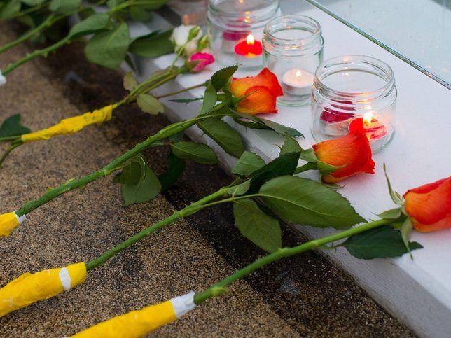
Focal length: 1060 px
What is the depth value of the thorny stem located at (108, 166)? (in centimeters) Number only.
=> 103.6
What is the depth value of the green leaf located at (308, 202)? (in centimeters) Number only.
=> 93.7
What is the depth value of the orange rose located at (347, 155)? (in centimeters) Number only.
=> 96.6
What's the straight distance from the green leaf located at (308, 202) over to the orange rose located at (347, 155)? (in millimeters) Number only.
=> 64
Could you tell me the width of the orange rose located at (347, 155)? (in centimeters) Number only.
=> 4.8
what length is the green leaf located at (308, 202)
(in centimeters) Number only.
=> 9.6
